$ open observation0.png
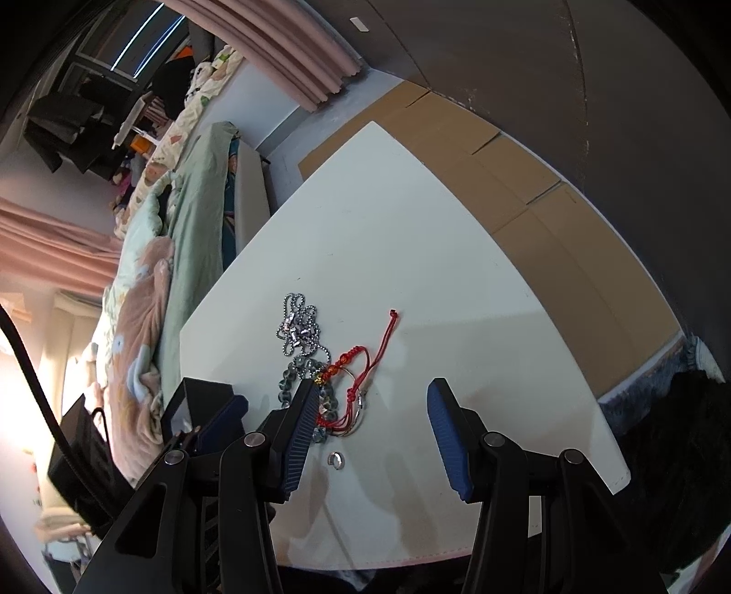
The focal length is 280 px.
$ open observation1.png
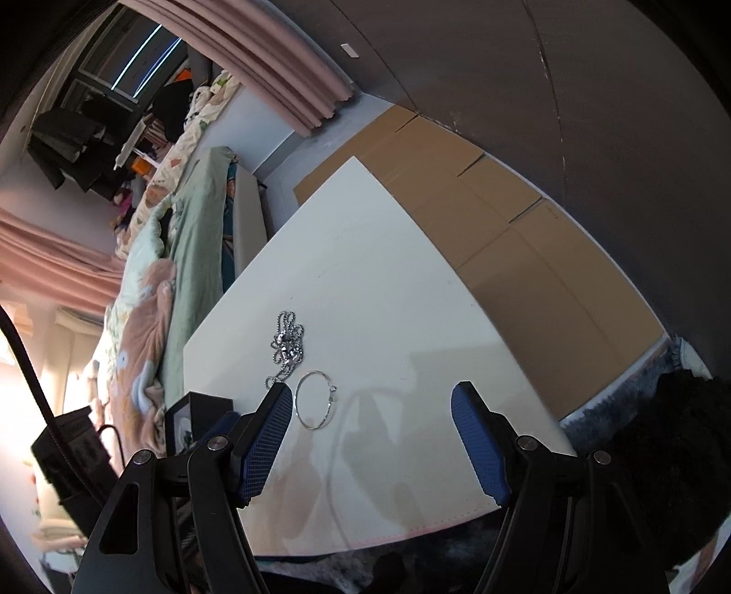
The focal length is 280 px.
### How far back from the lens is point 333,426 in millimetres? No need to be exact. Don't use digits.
two hundred seven millimetres

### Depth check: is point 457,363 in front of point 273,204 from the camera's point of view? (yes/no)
yes

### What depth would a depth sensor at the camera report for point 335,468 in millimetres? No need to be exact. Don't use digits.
one hundred ninety-four millimetres

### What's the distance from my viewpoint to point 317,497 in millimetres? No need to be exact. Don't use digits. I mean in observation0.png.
one hundred seventy-seven millimetres

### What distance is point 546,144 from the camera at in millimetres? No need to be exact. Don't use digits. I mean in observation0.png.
four hundred eighty-six millimetres

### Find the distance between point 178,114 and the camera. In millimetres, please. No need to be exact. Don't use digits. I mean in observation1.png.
one thousand one hundred sixty-seven millimetres

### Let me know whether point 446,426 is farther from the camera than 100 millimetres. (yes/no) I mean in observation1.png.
yes

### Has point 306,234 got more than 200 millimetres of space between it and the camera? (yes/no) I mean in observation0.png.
yes

